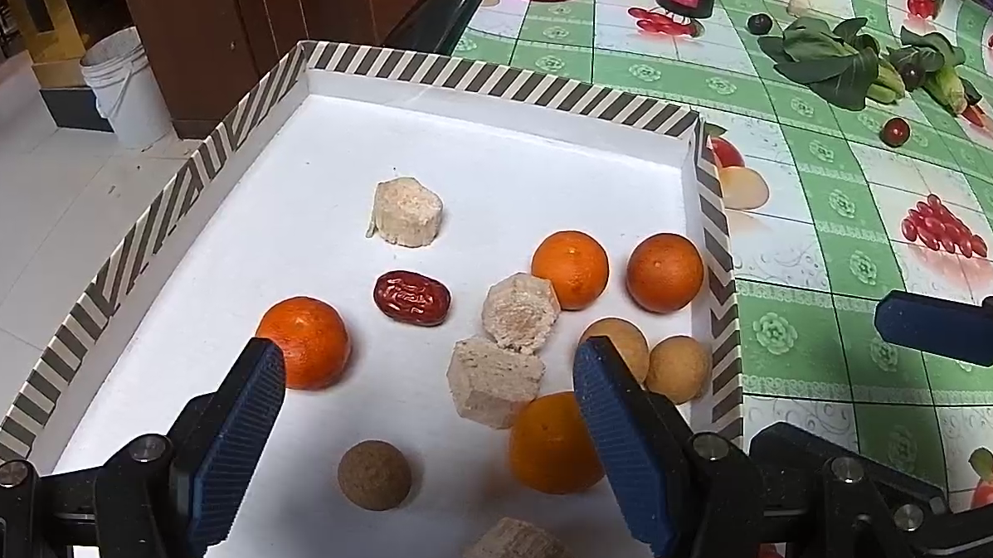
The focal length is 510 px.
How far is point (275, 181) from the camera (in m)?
0.245
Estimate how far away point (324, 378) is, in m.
0.163
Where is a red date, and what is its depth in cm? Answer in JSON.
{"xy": [412, 298], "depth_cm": 18.4}
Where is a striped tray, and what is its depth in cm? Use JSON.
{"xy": [503, 82], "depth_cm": 25.6}
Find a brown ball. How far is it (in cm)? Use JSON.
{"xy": [375, 476], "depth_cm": 13.8}
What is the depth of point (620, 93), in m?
0.240
